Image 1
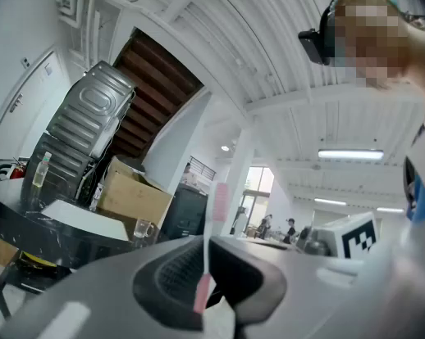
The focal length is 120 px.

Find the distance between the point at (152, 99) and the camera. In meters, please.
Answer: 1.79 m
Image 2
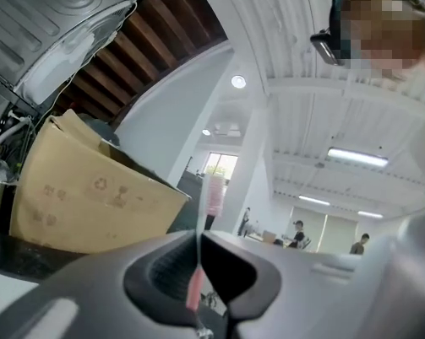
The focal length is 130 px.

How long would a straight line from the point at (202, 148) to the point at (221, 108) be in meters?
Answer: 1.46 m
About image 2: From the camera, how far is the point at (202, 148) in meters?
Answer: 4.18 m
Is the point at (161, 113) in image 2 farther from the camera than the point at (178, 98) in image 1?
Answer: No
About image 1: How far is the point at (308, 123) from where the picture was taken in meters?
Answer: 1.88 m
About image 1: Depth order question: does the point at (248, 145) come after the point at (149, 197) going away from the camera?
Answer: Yes
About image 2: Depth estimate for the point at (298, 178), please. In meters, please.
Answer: 3.95 m
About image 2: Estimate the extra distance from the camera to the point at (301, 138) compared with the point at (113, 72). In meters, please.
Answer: 1.28 m
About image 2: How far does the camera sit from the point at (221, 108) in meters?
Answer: 3.22 m
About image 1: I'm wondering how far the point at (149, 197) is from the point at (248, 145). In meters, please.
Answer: 1.73 m
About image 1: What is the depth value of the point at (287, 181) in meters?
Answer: 4.23 m
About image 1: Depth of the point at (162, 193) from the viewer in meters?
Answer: 1.00 m
